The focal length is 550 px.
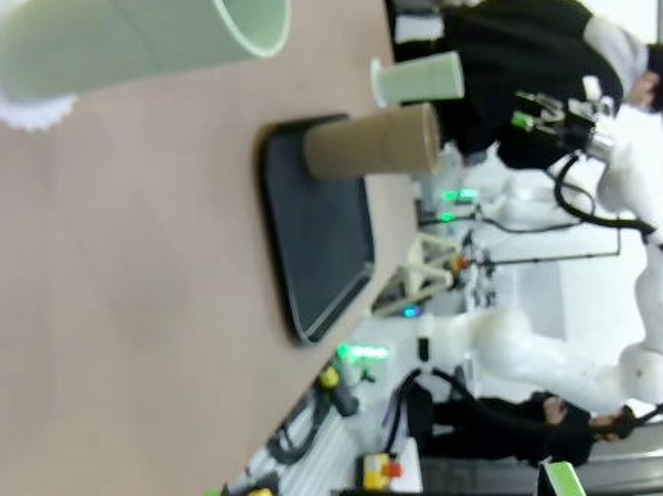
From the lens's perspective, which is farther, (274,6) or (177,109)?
(177,109)

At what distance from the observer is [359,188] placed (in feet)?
2.800

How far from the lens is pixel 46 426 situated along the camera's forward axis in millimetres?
304

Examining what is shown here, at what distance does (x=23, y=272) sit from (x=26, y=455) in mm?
112

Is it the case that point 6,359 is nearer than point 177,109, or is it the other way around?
point 6,359

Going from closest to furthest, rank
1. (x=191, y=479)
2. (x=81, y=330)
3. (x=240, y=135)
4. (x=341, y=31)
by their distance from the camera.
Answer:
(x=81, y=330) < (x=191, y=479) < (x=240, y=135) < (x=341, y=31)

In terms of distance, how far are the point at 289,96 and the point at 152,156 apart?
0.950ft

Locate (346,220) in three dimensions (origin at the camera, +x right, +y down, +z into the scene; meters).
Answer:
(0.021, -0.039, 0.790)

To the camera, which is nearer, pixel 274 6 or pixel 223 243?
pixel 274 6

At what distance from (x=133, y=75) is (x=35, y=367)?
184 millimetres

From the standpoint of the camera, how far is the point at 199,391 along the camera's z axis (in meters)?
0.458

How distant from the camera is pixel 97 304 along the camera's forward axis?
0.358 meters

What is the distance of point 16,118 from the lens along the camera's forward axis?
11.68 inches

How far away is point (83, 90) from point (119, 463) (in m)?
0.255

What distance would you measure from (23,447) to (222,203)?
0.294 metres

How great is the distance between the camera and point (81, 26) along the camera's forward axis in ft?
0.780

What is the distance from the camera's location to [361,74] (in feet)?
3.178

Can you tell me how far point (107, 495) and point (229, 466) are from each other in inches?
6.38

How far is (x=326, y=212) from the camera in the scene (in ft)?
2.359

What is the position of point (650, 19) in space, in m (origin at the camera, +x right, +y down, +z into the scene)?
(2.182, -1.621, 3.180)

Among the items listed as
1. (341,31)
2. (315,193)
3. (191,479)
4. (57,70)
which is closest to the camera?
(57,70)

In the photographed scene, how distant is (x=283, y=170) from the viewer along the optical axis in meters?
0.611

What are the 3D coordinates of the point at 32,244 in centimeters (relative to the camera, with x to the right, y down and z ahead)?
(-18.4, -0.4, 30.9)
